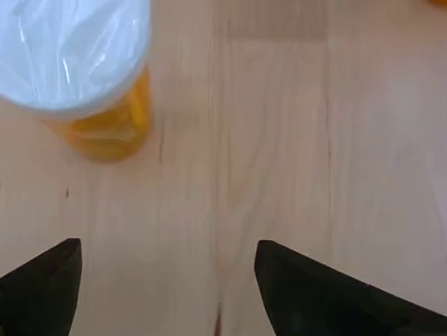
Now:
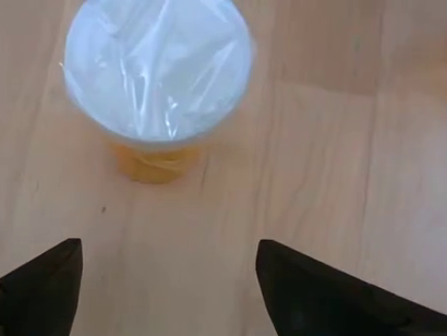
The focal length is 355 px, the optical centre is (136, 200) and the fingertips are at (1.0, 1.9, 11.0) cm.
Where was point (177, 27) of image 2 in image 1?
out of view
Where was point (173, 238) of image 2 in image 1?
[139, 214]
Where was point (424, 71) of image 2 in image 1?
[375, 7]
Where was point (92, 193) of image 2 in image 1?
[53, 180]
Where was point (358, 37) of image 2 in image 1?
out of view
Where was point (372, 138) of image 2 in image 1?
[328, 84]
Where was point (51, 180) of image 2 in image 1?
[14, 175]
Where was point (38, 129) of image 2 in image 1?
out of view
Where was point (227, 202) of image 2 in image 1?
[186, 171]
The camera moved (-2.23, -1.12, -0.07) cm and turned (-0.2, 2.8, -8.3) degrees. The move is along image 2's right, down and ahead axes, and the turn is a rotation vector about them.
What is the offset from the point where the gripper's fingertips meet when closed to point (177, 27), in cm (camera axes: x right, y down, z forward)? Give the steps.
In image 1: out of view, so can't triangulate
Depth by eye ≈ 8.6 cm
Right of the camera = (x - centre x) * depth / focal length = (177 - 136) * 8.6 / 355 = 1.0 cm
Down from the camera = (y - centre y) * depth / focal length = (27 - 200) * 8.6 / 355 = -4.2 cm
Offset = (right, down, depth) - fingertips = (1.0, -4.2, 8.6) - (1.0, 1.9, 11.0) = (0.0, -6.1, -2.4) cm
If I closed now, would that point be between the fingertips? no
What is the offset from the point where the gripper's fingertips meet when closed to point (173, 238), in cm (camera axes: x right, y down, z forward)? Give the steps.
In image 1: (139, 214)
Lens distortion: small
Corrected for the turn = (139, 214) rotated by (0.2, -2.8, 8.3) degrees = (120, 212)
Shift in x = 120 - 173 = -53 px
Pixels from centre = 120 - 136 = -16 px
Depth = (focal length * move right - pixels from centre * move ahead) / shift = (355 * (-2.23) - (-16) * (-0.07)) / (-53) = (-791.65 - 1.12) / (-53) = -792.77 / (-53) = 15.0 cm
Right of the camera = (x - centre x) * depth / focal length = (173 - 136) * 15.0 / 355 = 1.6 cm
Down from the camera = (y - centre y) * depth / focal length = (238 - 200) * 15.0 / 355 = 1.6 cm
Offset = (right, down, depth) - fingertips = (1.6, 1.6, 15.0) - (1.0, 1.9, 11.0) = (0.6, -0.3, 4.0) cm
If I closed now, would that point be between the fingertips? no
